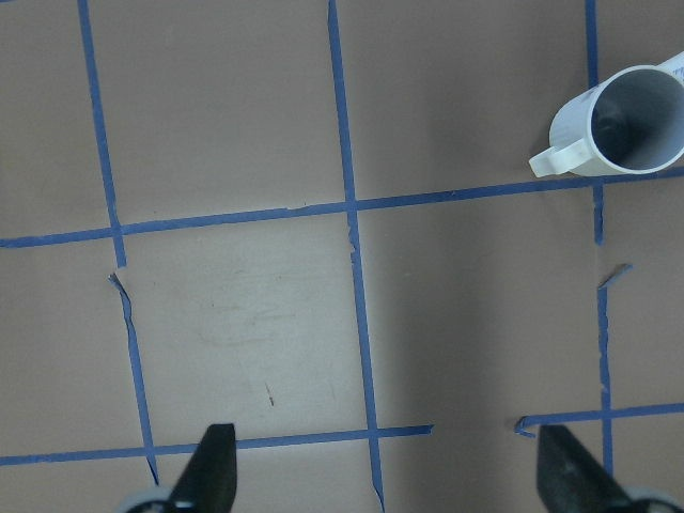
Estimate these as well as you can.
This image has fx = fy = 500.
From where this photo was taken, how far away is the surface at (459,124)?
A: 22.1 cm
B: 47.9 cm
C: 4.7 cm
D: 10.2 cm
B
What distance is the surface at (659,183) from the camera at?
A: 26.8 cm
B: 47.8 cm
B
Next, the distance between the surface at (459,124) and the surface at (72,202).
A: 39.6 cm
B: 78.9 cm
A
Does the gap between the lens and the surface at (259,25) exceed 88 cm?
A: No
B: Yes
A
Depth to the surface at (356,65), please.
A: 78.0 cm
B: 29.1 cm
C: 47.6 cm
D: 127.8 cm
C
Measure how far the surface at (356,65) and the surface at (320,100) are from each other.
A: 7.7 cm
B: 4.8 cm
B
